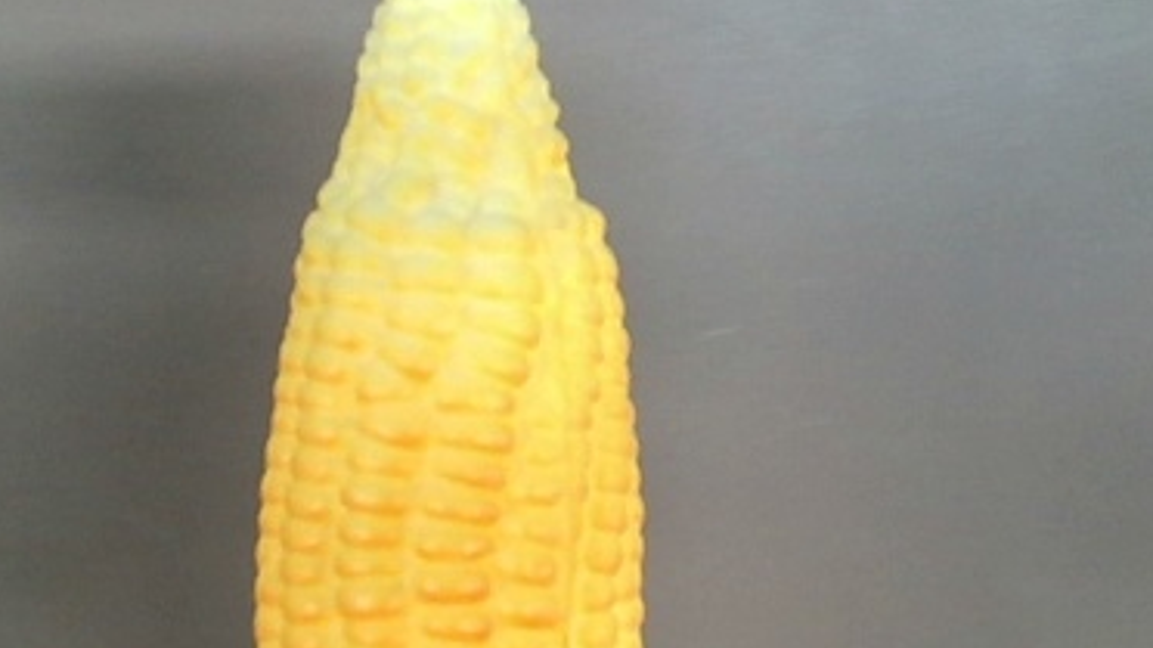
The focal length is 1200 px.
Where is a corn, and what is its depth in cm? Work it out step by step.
Location: (447, 506)
Edge pixels: (261, 500), (640, 500)
Apparent size = 640 - 261 = 379 px
True size: about 4.3 cm
Distance from the camera = focal length * true size / apparent size = 1200 * 4.3 / 379 = 13.6 cm
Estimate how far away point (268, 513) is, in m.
0.13
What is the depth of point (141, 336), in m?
0.30
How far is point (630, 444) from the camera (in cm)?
14.0
